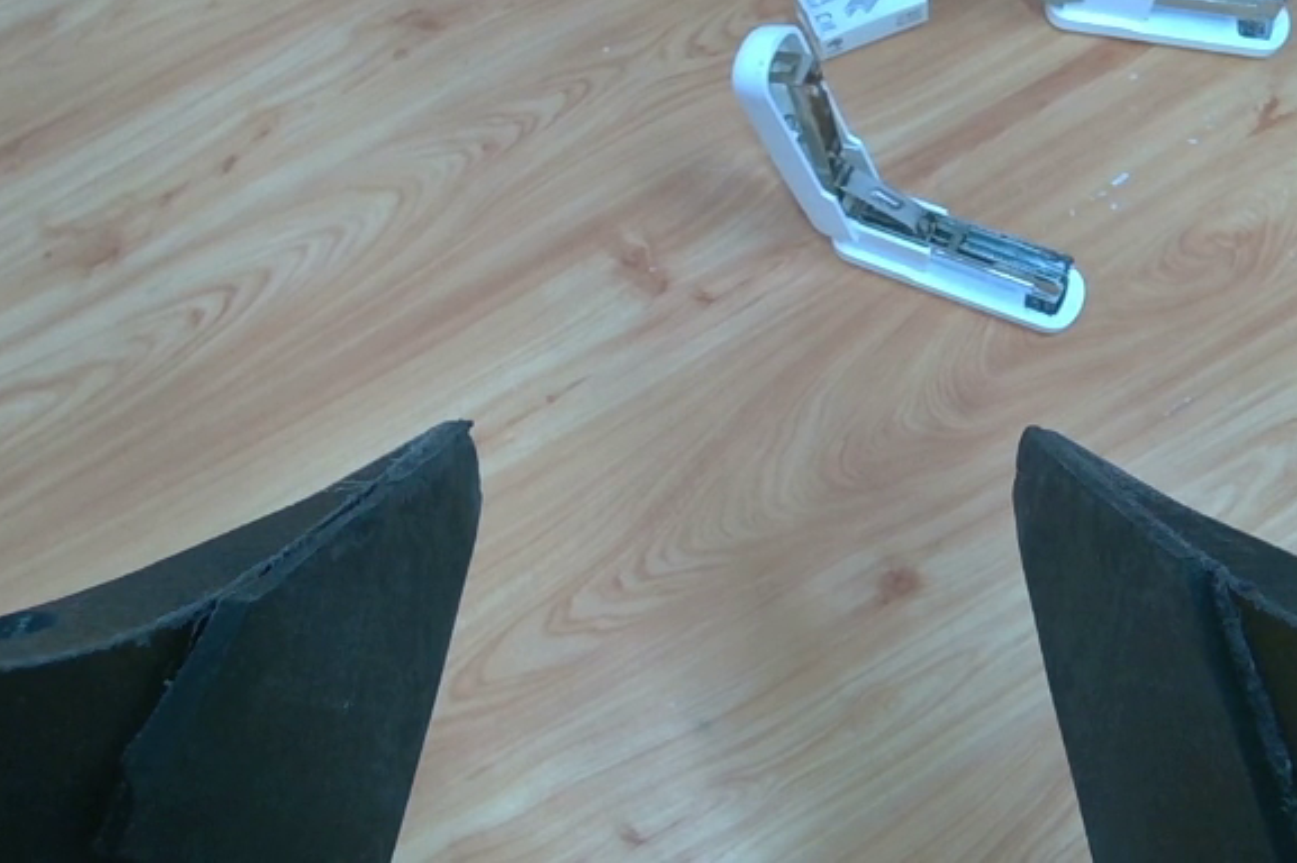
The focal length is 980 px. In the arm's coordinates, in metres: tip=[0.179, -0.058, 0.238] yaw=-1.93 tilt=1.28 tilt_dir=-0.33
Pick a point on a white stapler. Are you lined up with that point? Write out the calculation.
White stapler: at (898, 234)
Going straight down, the gripper lands at: (810, 613)
Offset right in the image ≈ 0.038 m
Offset up in the image ≈ 0.143 m
Image right, in the arm's axes = (cos(yaw), sin(yaw)) = (cos(-1.93), sin(-1.93)) = (-0.352, -0.936)
Image up, in the arm's axes = (-sin(yaw), cos(yaw)) = (0.936, -0.352)
Move = offset right · image right + offset up · image up = 0.038 · (-0.352, -0.936) + 0.143 · (0.936, -0.352) = (0.120, -0.086) m
New position = tip + move = (0.179, -0.058) + (0.120, -0.086) = (0.299, -0.144) m
Length of the move = √(0.120² + (-0.086)²) = 0.148 m
Lined up (within 0.02 m)? 0.148 ≥ 0.02, so no
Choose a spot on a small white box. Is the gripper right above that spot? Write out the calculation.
Small white box: at (864, 7)
Going straight down, the gripper lands at: (810, 613)
Offset right in the image ≈ 0.030 m
Offset up in the image ≈ 0.263 m
Image right, in the arm's axes = (cos(yaw), sin(yaw)) = (cos(-1.93), sin(-1.93)) = (-0.352, -0.936)
Image up, in the arm's axes = (-sin(yaw), cos(yaw)) = (0.936, -0.352)
Move = offset right · image right + offset up · image up = 0.030 · (-0.352, -0.936) + 0.263 · (0.936, -0.352) = (0.236, -0.121) m
New position = tip + move = (0.179, -0.058) + (0.236, -0.121) = (0.415, -0.179) m
Length of the move = √(0.236² + (-0.121)²) = 0.265 m
Lined up (within 0.02 m)? 0.265 ≥ 0.02, so no
